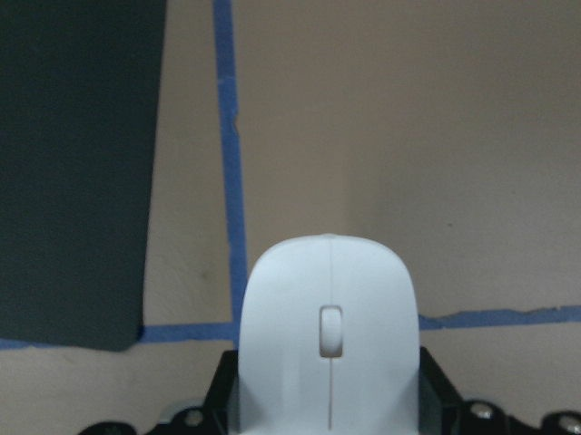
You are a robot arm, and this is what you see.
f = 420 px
Which is closer: the spot at pixel (336, 420), the spot at pixel (264, 223)? The spot at pixel (336, 420)
Which is closer: the spot at pixel (376, 269), the spot at pixel (296, 80)? The spot at pixel (376, 269)
Which is closer: the spot at pixel (354, 335), the spot at pixel (239, 27)? The spot at pixel (354, 335)
From this vantage point, how far off is the spot at pixel (310, 100)? Roughly is fine. 23 cm
